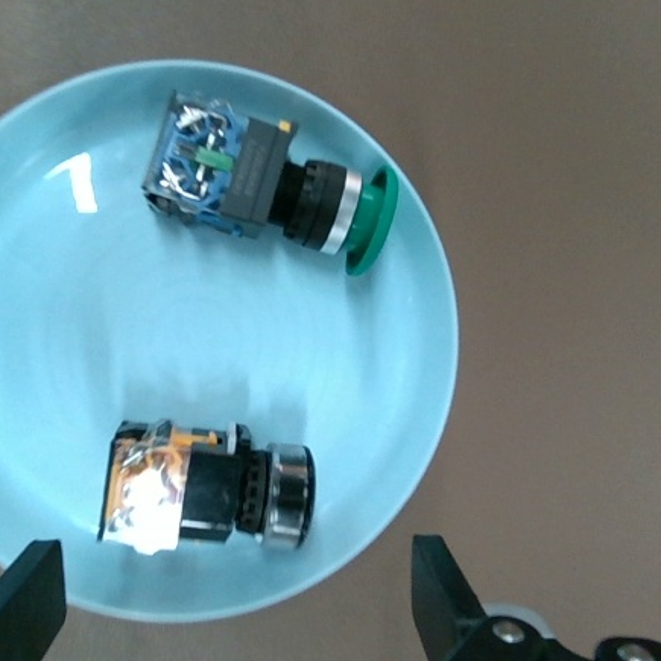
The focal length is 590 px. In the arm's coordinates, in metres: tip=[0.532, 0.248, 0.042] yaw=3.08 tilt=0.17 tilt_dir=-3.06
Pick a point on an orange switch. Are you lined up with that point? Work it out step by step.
Orange switch: pixel (210, 485)
Where the gripper would land: (234, 519)
Offset right in the picture ≈ -0.008 m
Offset up in the picture ≈ 0.012 m
Picture right, in the arm's axes = (cos(yaw), sin(yaw)) = (cos(3.08), sin(3.08)) = (-0.998, 0.062)
Picture up, in the arm's axes = (-sin(yaw), cos(yaw)) = (-0.062, -0.998)
Move = offset right · picture right + offset up · picture up = -0.008 · (-0.998, 0.062) + 0.012 · (-0.062, -0.998) = (0.007, -0.012) m
Goal = tip + move = (0.532, 0.248) + (0.007, -0.012) = (0.539, 0.236) m
Distance to move = √(0.007² + (-0.012)²) = 0.014 m
Lined up (within 0.02 m)? 0.014 < 0.02, so yes
